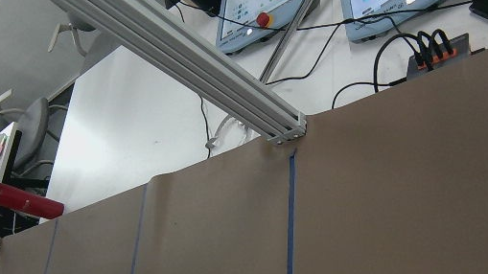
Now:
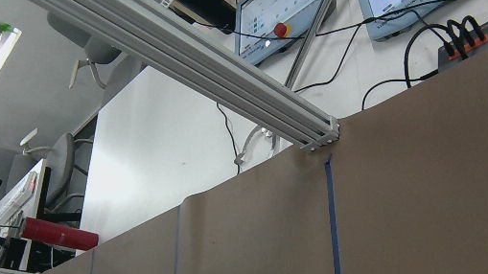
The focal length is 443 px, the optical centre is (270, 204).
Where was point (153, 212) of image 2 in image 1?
[121, 187]
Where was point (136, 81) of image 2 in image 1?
[117, 53]
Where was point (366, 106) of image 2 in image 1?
[336, 106]
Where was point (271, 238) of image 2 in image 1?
[231, 224]
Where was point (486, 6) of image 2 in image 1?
[458, 21]
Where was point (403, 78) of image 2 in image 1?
[372, 82]
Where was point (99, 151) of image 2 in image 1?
[72, 120]
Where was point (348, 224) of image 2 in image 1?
[304, 218]
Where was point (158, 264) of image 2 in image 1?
[120, 240]
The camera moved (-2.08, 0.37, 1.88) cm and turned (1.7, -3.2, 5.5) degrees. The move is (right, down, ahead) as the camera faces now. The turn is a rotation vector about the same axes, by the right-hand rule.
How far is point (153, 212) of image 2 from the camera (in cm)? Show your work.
Same point in image 1: (121, 187)
Lens distortion: small
Corrected for the turn = (121, 187) rotated by (-1.7, 3.2, -5.5) degrees = (148, 213)
Shift in x = 148 − 153 = -5 px, too small to triangulate
Depth ≈ 123.6 cm
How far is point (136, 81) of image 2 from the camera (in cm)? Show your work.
Same point in image 1: (117, 53)
Lens distortion: small
Corrected for the turn = (117, 53) rotated by (-1.7, 3.2, -5.5) degrees = (133, 84)
Shift in x = 133 − 136 = -3 px, too small to triangulate
Depth ≈ 158.7 cm
